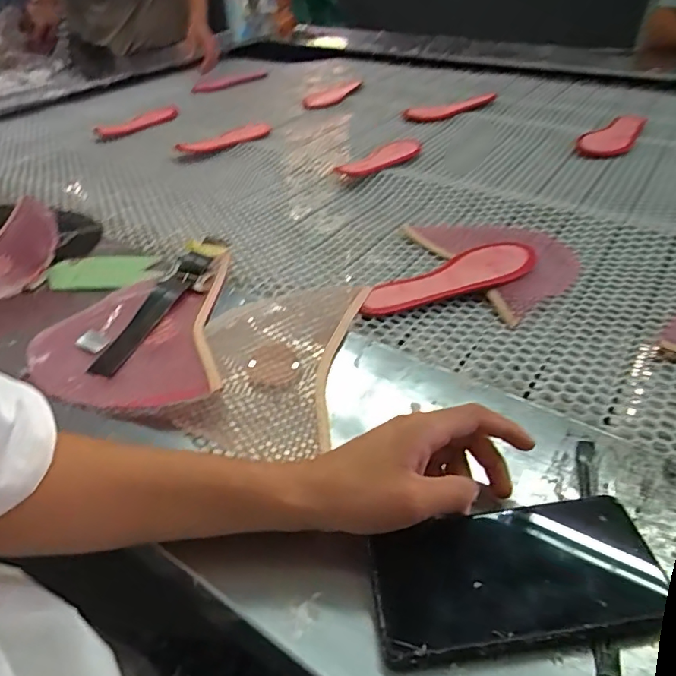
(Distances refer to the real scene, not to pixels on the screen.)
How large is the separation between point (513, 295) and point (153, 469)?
1.365ft

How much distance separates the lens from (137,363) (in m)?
0.474

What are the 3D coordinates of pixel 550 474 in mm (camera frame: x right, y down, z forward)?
(152, 98, 370)

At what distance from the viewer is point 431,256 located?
2.145 feet

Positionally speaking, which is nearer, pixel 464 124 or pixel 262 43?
pixel 464 124

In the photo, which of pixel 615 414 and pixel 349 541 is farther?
pixel 615 414

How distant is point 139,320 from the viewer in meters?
0.521

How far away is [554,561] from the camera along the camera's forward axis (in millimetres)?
307

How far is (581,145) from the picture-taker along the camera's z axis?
893mm

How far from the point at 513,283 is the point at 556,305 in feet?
0.167

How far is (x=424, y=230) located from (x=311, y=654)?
0.533 meters

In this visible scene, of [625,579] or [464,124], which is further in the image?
[464,124]

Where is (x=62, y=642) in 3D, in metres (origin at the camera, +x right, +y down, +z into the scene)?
(-0.162, 0.179, 0.305)

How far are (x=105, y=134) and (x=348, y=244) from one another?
69.2 cm

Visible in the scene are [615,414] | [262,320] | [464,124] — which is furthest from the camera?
[464,124]

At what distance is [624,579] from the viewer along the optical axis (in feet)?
0.964

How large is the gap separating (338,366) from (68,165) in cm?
79.3

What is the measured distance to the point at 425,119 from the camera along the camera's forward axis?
1078 mm

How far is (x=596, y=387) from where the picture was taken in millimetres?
464

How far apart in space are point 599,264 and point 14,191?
0.913 m

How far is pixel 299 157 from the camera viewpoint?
38.05 inches

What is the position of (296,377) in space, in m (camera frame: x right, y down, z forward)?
(-0.037, 0.035, 0.456)

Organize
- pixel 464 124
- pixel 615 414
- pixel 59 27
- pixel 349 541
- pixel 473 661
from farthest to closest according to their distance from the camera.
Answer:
pixel 59 27
pixel 464 124
pixel 615 414
pixel 349 541
pixel 473 661
